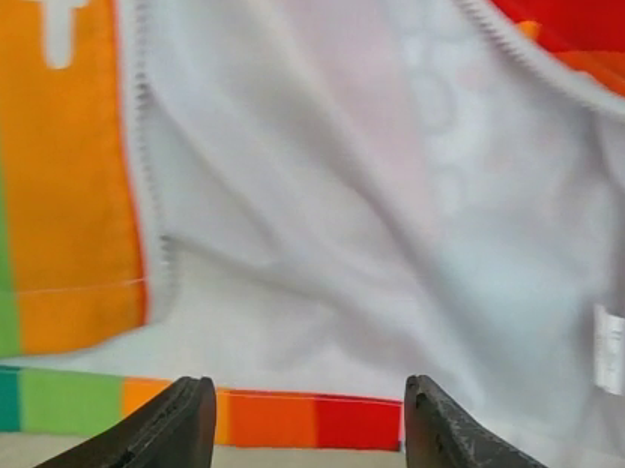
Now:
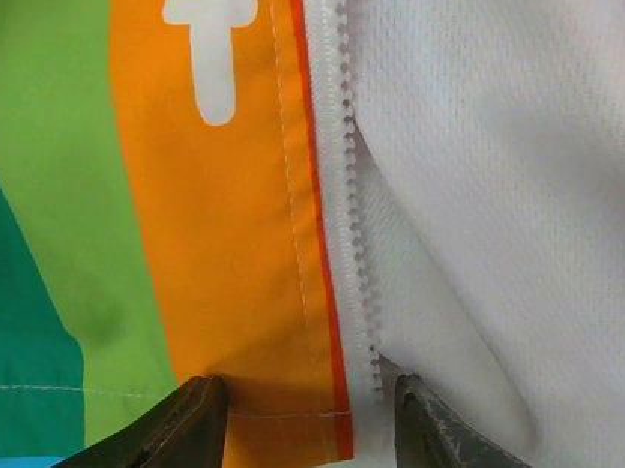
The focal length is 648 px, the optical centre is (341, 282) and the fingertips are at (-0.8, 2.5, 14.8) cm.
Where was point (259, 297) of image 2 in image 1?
[84, 190]
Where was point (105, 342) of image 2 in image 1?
out of view
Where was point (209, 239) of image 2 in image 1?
[48, 148]
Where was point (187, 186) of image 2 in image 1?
[33, 109]
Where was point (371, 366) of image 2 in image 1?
[159, 242]
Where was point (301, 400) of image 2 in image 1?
[108, 272]
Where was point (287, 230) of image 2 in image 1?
[101, 146]
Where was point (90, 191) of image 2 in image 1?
out of view
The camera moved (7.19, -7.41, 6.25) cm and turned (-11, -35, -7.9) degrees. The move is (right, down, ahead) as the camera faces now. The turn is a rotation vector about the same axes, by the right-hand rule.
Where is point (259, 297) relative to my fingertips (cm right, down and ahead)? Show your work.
Match in image 1: (84, 190)
Lens distortion: small
Without the rotation = (84, 190) rotated by (11, 35, 7.9) degrees = (517, 54)
Disparity in x = 517 - 259 = 258 px
Pixels from centre = 517 - 341 = 176 px
Depth = (focal length * move right - pixels from centre * move ahead) / disparity = (648 * 7.19 - 176 * 6.25) / 258 = (4659.12 - 1100) / 258 = 3559.12 / 258 = 13.8 cm
Right of the camera = (x - centre x) * depth / focal length = (259 - 341) * 13.8 / 648 = -1.7 cm
Down from the camera = (y - centre y) * depth / focal length = (297 - 282) * 13.8 / 648 = 0.3 cm
Offset = (right, down, depth) - fingertips = (-1.7, 0.3, 13.8) - (-0.8, 2.5, 14.8) = (-0.9, -2.2, -1.0) cm
Between the fingers? no
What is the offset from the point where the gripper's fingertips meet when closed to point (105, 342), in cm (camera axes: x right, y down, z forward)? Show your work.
Match in image 1: out of view, so can't triangulate
Estimated depth: about 16.0 cm
Right of the camera = (x - centre x) * depth / focal length = (105 - 341) * 16.0 / 648 = -5.8 cm
Down from the camera = (y - centre y) * depth / focal length = (342 - 282) * 16.0 / 648 = 1.5 cm
Offset = (right, down, depth) - fingertips = (-5.8, 1.5, 16.0) - (-0.8, 2.5, 14.8) = (-5.0, -1.0, 1.2) cm
Between the fingers? no
